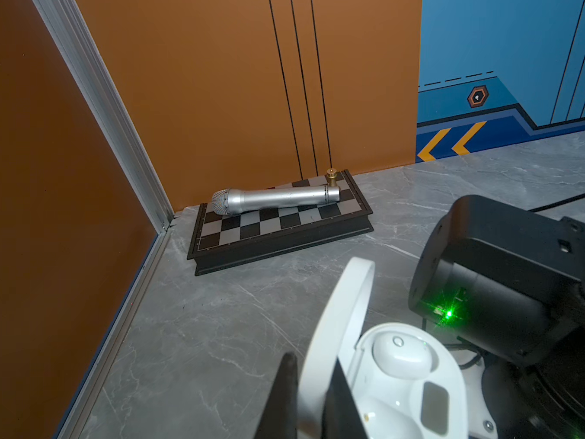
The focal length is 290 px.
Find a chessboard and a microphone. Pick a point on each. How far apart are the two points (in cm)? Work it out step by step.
Chessboard: at (264, 228), depth: about 50.3 cm
Microphone: at (278, 197), depth: about 52.3 cm
Offset in the image plane: about 5.4 cm
Depth offset = 52.3 - 50.3 = 2.0 cm
Distance = sqrt(offset in the image plane^2 + depth offset^2) = sqrt(5.4^2 + 2.0^2) = 5.8 cm
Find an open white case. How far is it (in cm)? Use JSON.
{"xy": [404, 379], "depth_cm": 10.3}
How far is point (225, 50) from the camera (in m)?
0.545
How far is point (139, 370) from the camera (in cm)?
37.4
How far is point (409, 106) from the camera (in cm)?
63.3
